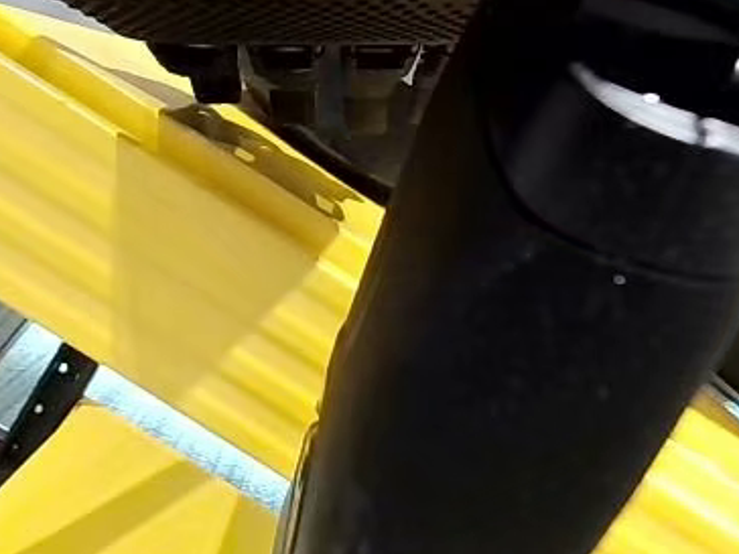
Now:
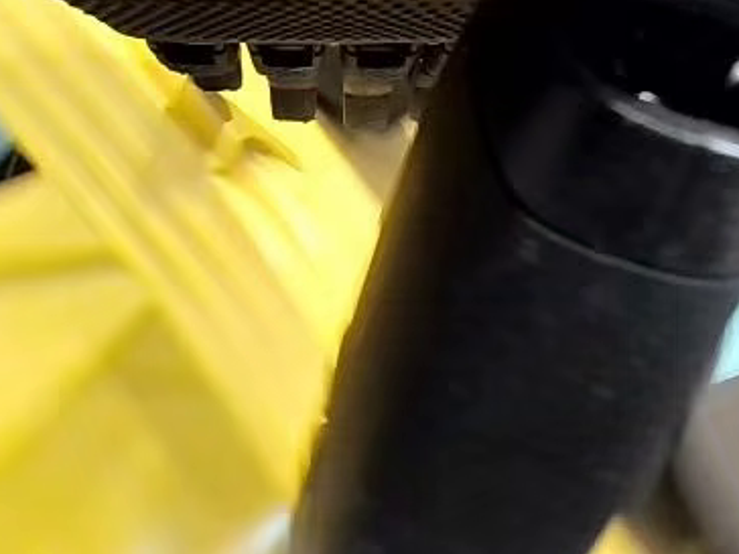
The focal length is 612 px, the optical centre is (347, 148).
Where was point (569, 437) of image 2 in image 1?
on the gripper
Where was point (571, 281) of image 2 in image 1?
on the gripper
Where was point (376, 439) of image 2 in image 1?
on the gripper
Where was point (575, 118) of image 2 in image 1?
on the gripper
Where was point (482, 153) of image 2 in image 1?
on the gripper
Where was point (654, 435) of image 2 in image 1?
on the gripper
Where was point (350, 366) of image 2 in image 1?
on the gripper
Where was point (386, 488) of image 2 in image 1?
on the gripper
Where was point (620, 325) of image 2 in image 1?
on the gripper
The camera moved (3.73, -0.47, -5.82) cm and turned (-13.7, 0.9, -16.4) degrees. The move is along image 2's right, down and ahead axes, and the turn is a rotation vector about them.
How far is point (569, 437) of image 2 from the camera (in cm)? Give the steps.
Match in image 1: it moves with the camera, so can't triangulate
Depth: about 6.6 cm
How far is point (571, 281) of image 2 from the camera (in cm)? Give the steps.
Match in image 1: it moves with the camera, so can't triangulate
Depth: about 6.0 cm
